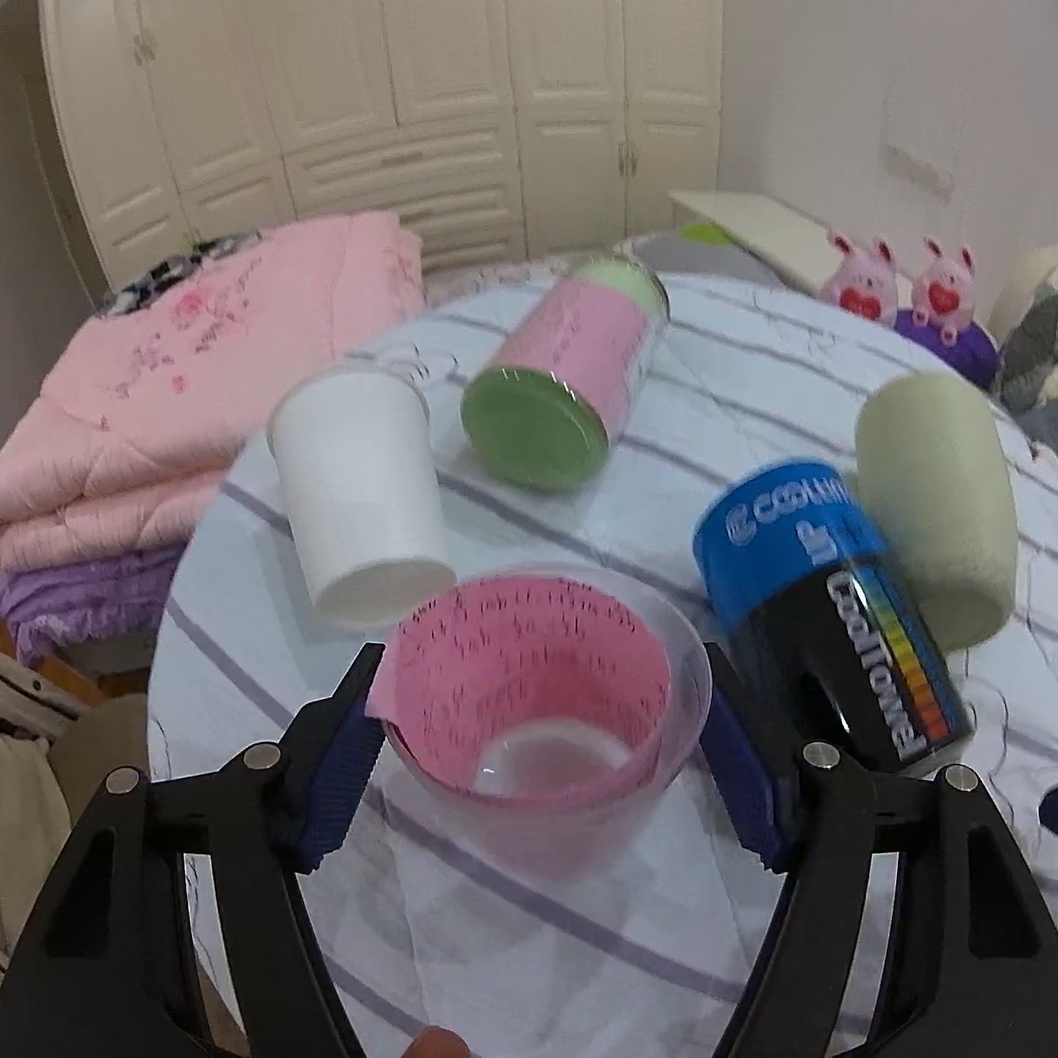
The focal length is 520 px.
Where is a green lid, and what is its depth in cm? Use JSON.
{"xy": [537, 435], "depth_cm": 21.1}
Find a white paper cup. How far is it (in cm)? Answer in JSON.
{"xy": [349, 443], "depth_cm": 17.5}
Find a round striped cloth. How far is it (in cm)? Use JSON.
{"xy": [635, 957], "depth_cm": 11.1}
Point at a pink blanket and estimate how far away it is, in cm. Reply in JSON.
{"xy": [129, 435], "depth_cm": 55.7}
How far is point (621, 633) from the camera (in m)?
0.113
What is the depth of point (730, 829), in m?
0.136
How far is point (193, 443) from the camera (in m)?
0.572
